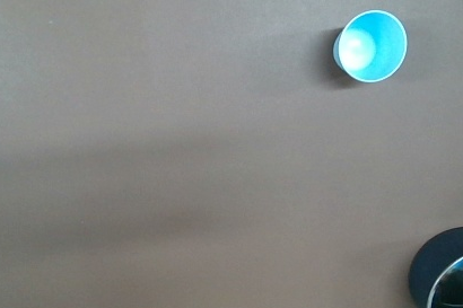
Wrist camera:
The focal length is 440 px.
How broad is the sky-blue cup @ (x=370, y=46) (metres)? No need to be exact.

0.08 meters

